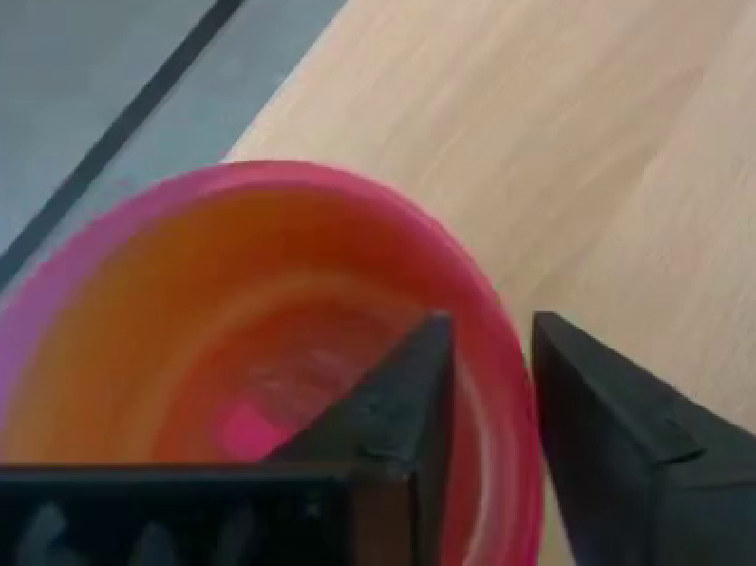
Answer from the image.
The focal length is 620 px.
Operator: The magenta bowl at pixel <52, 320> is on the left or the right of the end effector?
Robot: Left
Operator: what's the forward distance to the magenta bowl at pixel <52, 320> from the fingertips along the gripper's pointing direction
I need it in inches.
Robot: Around 0.4 inches
